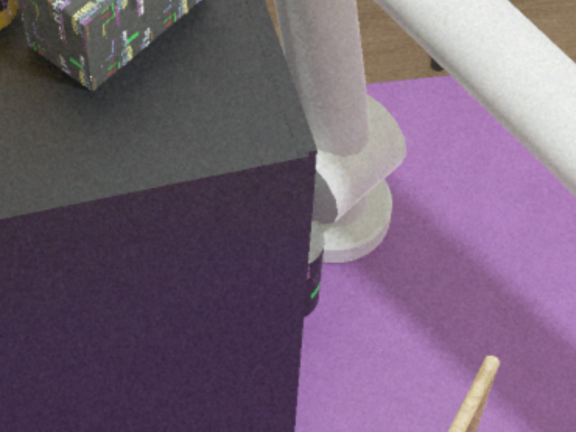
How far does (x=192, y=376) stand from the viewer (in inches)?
50.08

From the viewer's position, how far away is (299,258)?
1.151 m

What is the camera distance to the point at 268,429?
4.624 feet

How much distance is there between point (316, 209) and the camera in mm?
1533

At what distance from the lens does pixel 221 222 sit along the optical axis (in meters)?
1.077

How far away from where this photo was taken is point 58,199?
1.006 m

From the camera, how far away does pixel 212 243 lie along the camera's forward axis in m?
1.097

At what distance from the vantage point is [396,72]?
8.528 ft

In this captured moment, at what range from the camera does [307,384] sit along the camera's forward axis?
1521 millimetres
